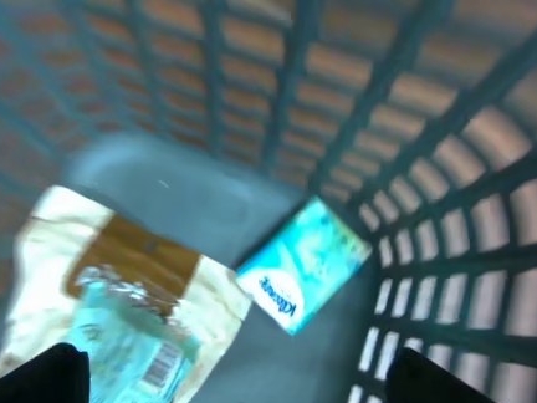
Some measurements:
Q: to point at the basket at pixel (480, 187) how must the gripper move in left right and up down
(Unit: centimetres) Answer in JSON. Positive means left and up.
A: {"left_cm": -10.5, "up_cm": 1.2}
Q: Fingertips: closer than 8 cm to the beige pouch at pixel (112, 260)? Answer in JSON.
A: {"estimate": false}
Q: Along the approach direction, how far is the teal carton at pixel (312, 280) past the fingertips (centimetres)? Answer in JSON.
A: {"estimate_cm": 14.1}
Q: How far across, left or right, is the teal packet at pixel (127, 361) from the jaws (centimetres)? Answer in JSON. Positive means left.
A: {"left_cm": 5.8}
